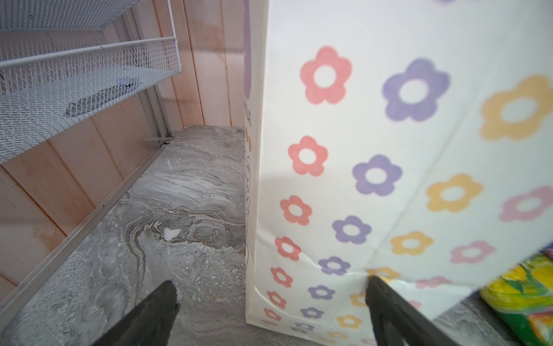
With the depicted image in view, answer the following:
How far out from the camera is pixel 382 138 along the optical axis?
6.0cm

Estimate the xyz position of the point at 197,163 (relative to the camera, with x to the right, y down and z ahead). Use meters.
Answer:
(-0.137, -0.023, 0.357)

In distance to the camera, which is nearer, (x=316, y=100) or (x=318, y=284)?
(x=316, y=100)

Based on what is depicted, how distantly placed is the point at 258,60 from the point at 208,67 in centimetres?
40.1

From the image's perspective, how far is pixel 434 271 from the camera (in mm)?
82

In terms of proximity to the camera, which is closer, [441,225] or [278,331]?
[441,225]

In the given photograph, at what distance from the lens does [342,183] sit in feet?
0.231

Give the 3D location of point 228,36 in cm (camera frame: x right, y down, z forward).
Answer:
(-8.4, -25.2, 37.0)

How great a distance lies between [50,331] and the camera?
166 millimetres

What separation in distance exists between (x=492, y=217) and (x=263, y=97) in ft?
0.286

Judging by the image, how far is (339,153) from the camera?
0.216ft

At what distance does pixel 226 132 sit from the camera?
0.457 metres

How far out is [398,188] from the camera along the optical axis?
0.067 metres

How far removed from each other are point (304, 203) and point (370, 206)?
24mm

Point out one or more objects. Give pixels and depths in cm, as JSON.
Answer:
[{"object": "bag", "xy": [373, 135], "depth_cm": 6.1}]

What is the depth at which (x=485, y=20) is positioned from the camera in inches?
1.74

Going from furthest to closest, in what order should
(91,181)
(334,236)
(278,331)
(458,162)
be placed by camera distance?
(91,181), (278,331), (334,236), (458,162)

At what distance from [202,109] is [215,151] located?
4.86 inches
